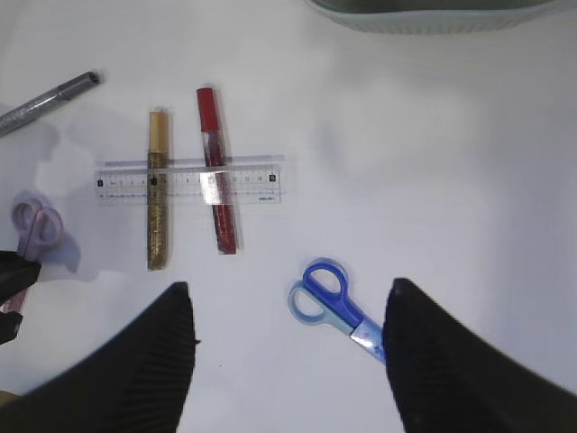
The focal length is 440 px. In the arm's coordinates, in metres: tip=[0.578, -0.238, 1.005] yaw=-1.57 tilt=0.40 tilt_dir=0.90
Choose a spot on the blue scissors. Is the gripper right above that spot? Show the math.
Blue scissors: pixel (335, 302)
Going straight down, the gripper lands at: (371, 183)
Offset right in the picture ≈ -0.022 m
Offset up in the picture ≈ -0.090 m
Picture right, in the arm's axes = (cos(yaw), sin(yaw)) = (cos(-1.57), sin(-1.57)) = (0.001, -1.000)
Picture up, in the arm's axes = (-sin(yaw), cos(yaw)) = (1.000, 0.001)
Move = offset right × picture right + offset up × picture up = -0.022 × (0.001, -1.000) + (-0.090) × (1.000, 0.001) = (-0.090, 0.022) m
New position = tip + move = (0.578, -0.238) + (-0.090, 0.022) = (0.488, -0.216) m
Distance to move = √((-0.090)² + 0.022²) = 0.093 m
Lined up (within 0.02 m)? 0.093 ≥ 0.02, so no
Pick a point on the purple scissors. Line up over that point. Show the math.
Purple scissors: pixel (35, 226)
Going straight down, the gripper lands at: (371, 183)
Offset right in the picture ≈ -0.306 m
Offset up in the picture ≈ -0.054 m
Picture right, in the arm's axes = (cos(yaw), sin(yaw)) = (cos(-1.57), sin(-1.57)) = (0.001, -1.000)
Picture up, in the arm's axes = (-sin(yaw), cos(yaw)) = (1.000, 0.001)
Move = offset right × picture right + offset up × picture up = -0.306 × (0.001, -1.000) + (-0.054) × (1.000, 0.001) = (-0.054, 0.306) m
New position = tip + move = (0.578, -0.238) + (-0.054, 0.306) = (0.524, 0.068) m
Distance to move = √((-0.054)² + 0.306²) = 0.311 m
Lined up already (within 0.02 m)? 0.311 ≥ 0.02, so no
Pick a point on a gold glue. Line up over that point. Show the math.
Gold glue: pixel (158, 203)
Going straight down, the gripper lands at: (371, 183)
Offset right in the picture ≈ -0.171 m
Offset up in the picture ≈ -0.023 m
Picture right, in the arm's axes = (cos(yaw), sin(yaw)) = (cos(-1.57), sin(-1.57)) = (0.001, -1.000)
Picture up, in the arm's axes = (-sin(yaw), cos(yaw)) = (1.000, 0.001)
Move = offset right × picture right + offset up × picture up = -0.171 × (0.001, -1.000) + (-0.023) × (1.000, 0.001) = (-0.023, 0.171) m
New position = tip + move = (0.578, -0.238) + (-0.023, 0.171) = (0.555, -0.067) m
Distance to move = √((-0.023)² + 0.171²) = 0.173 m
Lined up already (within 0.02 m)? 0.173 ≥ 0.02, so no
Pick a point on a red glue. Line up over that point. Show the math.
Red glue: pixel (218, 212)
Going straight down, the gripper lands at: (371, 183)
Offset right in the picture ≈ -0.117 m
Offset up in the picture ≈ -0.027 m
Picture right, in the arm's axes = (cos(yaw), sin(yaw)) = (cos(-1.57), sin(-1.57)) = (0.001, -1.000)
Picture up, in the arm's axes = (-sin(yaw), cos(yaw)) = (1.000, 0.001)
Move = offset right × picture right + offset up × picture up = -0.117 × (0.001, -1.000) + (-0.027) × (1.000, 0.001) = (-0.027, 0.117) m
New position = tip + move = (0.578, -0.238) + (-0.027, 0.117) = (0.551, -0.121) m
Distance to move = √((-0.027)² + 0.117²) = 0.120 m
Lined up already (within 0.02 m)? 0.120 ≥ 0.02, so no
